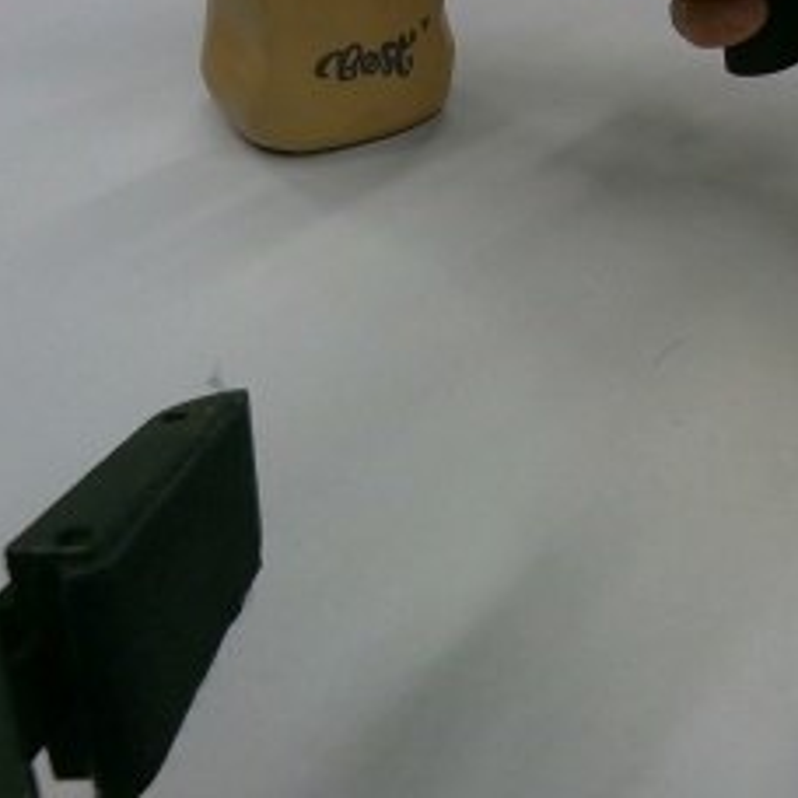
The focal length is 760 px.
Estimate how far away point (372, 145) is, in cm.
26.1
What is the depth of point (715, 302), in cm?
22.1
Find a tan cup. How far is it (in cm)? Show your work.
Location: (323, 50)
Edge pixels: (201, 56), (453, 56)
Apparent size = 453 - 201 = 252 px
Real size ≈ 8.1 cm
Depth = focal length × real size / apparent size = 760 × 8.1 / 252 = 24.4 cm
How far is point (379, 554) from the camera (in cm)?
16.3
